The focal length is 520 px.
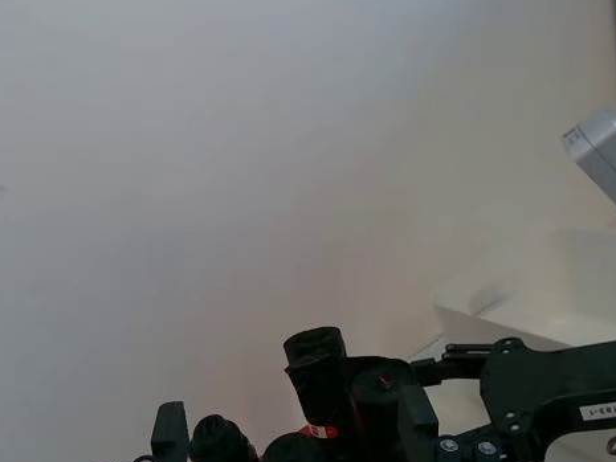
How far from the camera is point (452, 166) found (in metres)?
0.649

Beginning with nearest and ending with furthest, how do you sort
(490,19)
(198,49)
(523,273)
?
(198,49), (523,273), (490,19)

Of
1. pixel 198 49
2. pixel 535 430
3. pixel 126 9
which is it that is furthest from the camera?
pixel 198 49

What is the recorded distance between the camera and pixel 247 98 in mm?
514

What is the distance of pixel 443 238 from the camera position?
650 mm

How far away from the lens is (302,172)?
548 mm

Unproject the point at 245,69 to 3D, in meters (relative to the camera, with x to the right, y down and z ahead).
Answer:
(-0.062, -0.159, 0.512)

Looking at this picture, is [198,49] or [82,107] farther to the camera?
[198,49]

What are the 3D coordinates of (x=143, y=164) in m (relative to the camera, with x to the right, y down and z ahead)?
(-0.150, -0.060, 0.467)

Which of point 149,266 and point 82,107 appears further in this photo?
point 149,266

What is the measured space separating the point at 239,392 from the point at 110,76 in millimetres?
326

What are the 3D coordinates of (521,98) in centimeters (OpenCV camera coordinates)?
(27.6, -17.2, 69.9)

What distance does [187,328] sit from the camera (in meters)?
0.493

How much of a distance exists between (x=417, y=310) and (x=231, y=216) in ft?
0.875

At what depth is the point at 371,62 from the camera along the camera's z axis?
58.5 centimetres

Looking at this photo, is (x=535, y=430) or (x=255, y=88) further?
(x=255, y=88)

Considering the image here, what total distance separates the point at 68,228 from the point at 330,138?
28.0 centimetres

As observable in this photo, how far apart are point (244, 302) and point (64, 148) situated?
0.221m

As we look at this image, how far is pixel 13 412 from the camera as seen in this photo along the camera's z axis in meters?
0.416

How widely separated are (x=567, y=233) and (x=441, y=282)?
150mm

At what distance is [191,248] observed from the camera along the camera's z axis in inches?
19.36

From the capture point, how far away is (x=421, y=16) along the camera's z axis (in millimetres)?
615

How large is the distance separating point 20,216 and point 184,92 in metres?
0.183
